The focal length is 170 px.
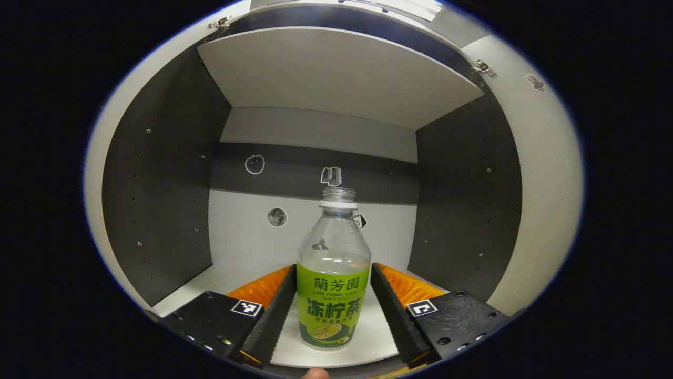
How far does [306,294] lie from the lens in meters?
0.11

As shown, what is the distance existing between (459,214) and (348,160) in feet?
0.82

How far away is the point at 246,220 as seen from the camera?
290 mm

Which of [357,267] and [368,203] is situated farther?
[368,203]

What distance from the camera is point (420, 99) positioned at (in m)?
0.24

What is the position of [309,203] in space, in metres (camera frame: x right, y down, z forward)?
(-0.051, 0.026, 0.317)

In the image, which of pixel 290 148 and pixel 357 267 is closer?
pixel 357 267

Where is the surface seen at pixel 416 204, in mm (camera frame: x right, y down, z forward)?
(193, 34, 369)

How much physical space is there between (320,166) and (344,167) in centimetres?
4.8

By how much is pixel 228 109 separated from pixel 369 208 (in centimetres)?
40.4

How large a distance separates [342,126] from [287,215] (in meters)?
0.24

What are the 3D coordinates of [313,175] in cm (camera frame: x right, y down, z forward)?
(-4.4, -3.6, 31.9)

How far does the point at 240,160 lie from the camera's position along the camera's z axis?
0.948 ft

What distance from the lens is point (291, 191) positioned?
31.0cm

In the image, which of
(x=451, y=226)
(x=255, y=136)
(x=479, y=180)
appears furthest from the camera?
(x=255, y=136)

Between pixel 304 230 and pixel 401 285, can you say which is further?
pixel 304 230

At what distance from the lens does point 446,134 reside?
0.28 m

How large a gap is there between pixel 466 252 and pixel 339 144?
1.122ft

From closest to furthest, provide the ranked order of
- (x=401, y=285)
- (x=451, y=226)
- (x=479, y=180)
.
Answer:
1. (x=401, y=285)
2. (x=479, y=180)
3. (x=451, y=226)

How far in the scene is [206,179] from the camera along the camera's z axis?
10.23 inches

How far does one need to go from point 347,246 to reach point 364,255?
0.054ft

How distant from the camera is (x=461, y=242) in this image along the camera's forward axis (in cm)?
22.5

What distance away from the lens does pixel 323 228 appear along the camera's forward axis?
4.86 inches
